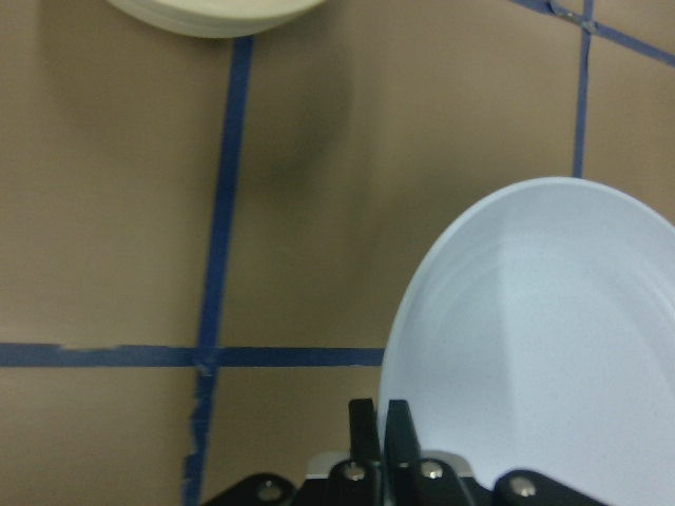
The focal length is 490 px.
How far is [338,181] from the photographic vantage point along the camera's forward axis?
27.1cm

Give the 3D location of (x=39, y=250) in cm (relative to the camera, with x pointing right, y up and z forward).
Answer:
(-13.0, 0.2, 21.1)

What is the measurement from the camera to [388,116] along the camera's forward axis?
285 millimetres

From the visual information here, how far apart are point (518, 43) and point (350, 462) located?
12.12 inches

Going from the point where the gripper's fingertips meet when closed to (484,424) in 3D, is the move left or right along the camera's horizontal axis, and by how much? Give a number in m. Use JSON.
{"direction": "right", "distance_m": 0.046}

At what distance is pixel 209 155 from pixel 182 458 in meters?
0.147

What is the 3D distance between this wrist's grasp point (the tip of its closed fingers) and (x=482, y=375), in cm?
5.9

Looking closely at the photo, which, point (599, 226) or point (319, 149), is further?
point (319, 149)

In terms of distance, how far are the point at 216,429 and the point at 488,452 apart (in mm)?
128

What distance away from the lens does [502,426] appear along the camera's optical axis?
0.199m

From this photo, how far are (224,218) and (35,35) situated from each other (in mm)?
113

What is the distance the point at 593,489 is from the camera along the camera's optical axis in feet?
0.700

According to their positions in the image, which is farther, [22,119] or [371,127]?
[371,127]

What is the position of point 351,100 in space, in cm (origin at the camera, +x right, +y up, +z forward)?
(0.6, 8.7, 27.5)

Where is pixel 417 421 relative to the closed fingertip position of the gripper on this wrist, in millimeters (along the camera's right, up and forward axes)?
(17, -7, 28)

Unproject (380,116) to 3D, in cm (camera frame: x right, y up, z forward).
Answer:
(2.3, 8.0, 28.2)

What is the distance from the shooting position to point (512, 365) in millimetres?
203

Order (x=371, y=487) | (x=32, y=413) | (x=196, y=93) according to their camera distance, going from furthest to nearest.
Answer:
(x=196, y=93) > (x=32, y=413) > (x=371, y=487)

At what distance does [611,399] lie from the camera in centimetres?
22.1

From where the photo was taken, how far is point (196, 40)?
0.240 metres

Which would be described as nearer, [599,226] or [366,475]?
[366,475]

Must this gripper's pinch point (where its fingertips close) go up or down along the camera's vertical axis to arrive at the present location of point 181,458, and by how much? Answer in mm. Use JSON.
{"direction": "down", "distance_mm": 39}

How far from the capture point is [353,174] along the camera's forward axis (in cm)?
27.5

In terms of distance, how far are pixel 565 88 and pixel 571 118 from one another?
0.071ft

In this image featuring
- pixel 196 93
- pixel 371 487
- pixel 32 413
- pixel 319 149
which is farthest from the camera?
pixel 319 149

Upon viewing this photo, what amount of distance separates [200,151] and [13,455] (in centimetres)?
15.6

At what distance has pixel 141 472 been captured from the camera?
0.225 metres
